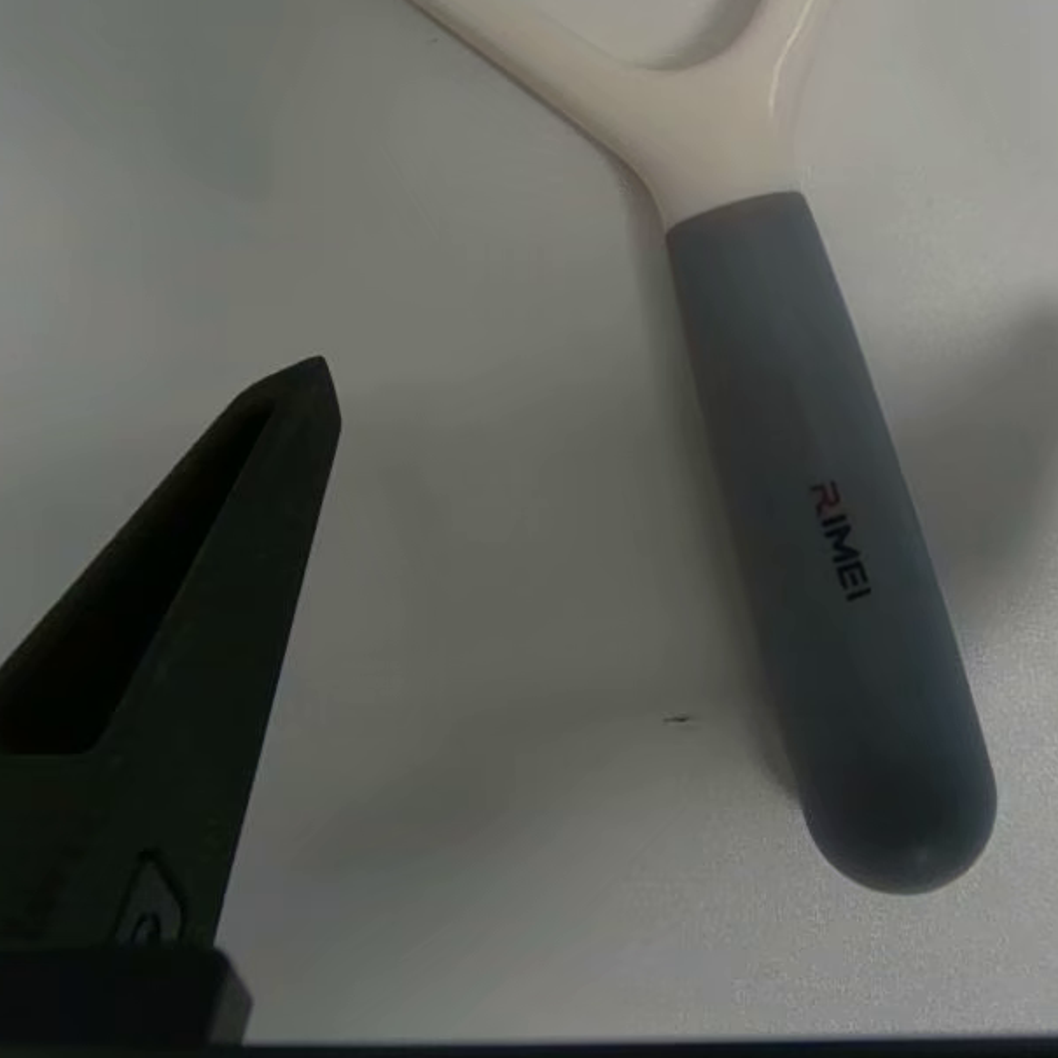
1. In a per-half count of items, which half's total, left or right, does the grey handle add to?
right
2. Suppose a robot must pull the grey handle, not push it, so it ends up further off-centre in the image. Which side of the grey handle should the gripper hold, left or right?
right
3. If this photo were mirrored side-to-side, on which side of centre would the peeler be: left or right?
left
